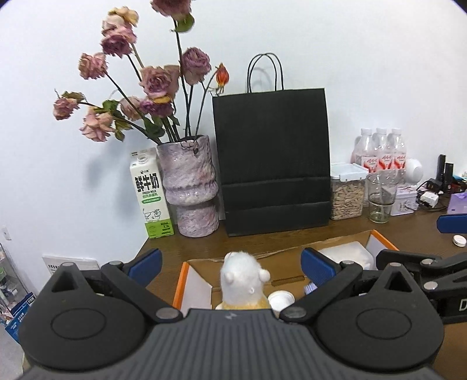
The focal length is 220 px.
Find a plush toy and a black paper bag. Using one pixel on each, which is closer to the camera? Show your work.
Plush toy: pixel (244, 277), depth: about 23.1 cm
Black paper bag: pixel (271, 137), depth: about 45.9 cm
Comparison: 23.1 < 45.9
Answer: plush toy
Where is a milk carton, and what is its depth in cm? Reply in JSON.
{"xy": [145, 170], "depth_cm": 50.7}
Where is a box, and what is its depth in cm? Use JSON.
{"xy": [404, 203], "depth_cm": 46.5}
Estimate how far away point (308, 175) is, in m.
0.476
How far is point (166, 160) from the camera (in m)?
0.474
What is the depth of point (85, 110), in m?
0.549
